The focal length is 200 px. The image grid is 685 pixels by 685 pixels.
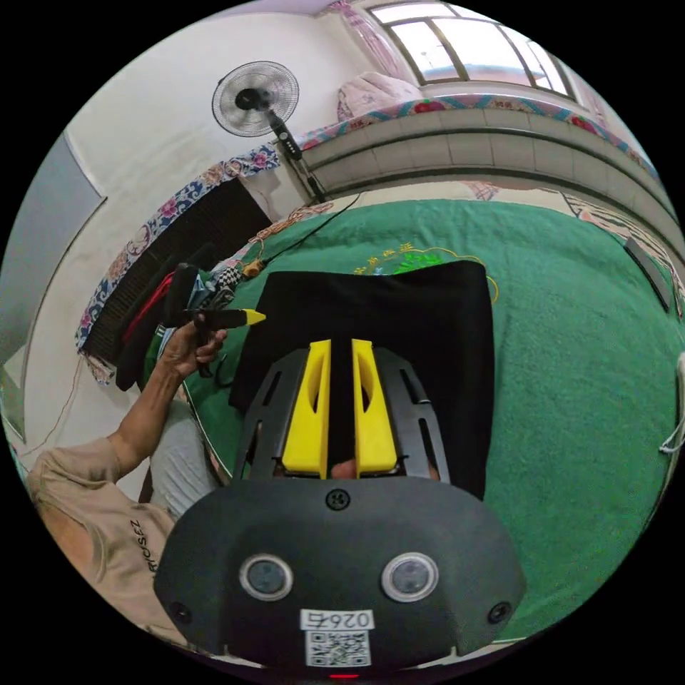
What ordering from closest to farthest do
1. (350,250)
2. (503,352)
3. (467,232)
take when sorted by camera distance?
(503,352) < (467,232) < (350,250)

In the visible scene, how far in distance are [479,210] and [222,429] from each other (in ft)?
2.76

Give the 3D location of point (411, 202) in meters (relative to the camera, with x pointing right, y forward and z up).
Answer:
(0.224, 0.536, 0.485)

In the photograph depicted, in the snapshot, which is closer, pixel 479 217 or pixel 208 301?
pixel 479 217

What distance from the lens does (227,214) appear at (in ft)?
3.52

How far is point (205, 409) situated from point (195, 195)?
4.502ft

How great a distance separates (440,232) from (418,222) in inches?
3.41

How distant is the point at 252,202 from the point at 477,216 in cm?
148.6

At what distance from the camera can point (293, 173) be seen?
4.493 ft

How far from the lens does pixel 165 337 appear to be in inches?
22.49

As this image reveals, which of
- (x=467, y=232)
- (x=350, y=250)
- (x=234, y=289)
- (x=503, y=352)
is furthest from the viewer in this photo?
(x=234, y=289)

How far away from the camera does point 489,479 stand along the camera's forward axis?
162mm

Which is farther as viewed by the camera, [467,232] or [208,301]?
[208,301]

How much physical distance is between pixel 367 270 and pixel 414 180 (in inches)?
48.32

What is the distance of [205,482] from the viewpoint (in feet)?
1.16

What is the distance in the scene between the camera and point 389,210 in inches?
21.87

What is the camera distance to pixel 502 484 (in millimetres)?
149

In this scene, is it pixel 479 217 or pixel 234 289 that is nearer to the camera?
pixel 479 217

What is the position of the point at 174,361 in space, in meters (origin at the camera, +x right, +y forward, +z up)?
(-0.320, 0.300, -0.022)

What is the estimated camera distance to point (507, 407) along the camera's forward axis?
0.19 m

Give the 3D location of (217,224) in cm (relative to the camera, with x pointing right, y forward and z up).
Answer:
(-86.2, 106.0, 85.7)

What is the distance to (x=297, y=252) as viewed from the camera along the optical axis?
2.283ft

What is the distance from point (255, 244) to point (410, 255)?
0.98 meters
